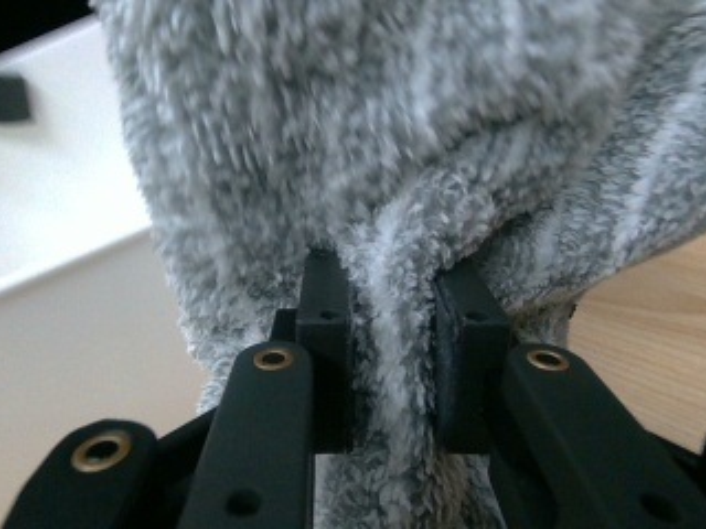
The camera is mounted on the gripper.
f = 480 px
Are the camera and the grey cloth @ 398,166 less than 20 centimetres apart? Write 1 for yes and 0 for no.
1
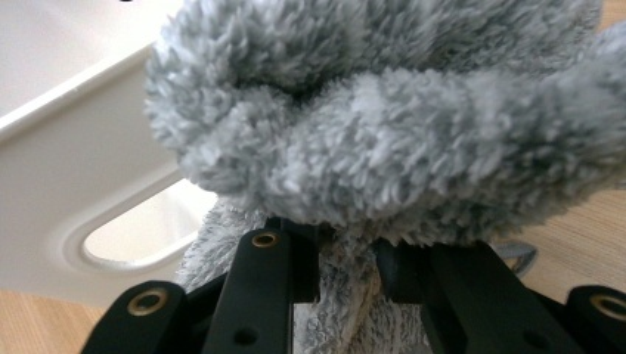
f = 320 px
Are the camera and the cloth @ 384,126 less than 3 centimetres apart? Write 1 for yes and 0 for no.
0
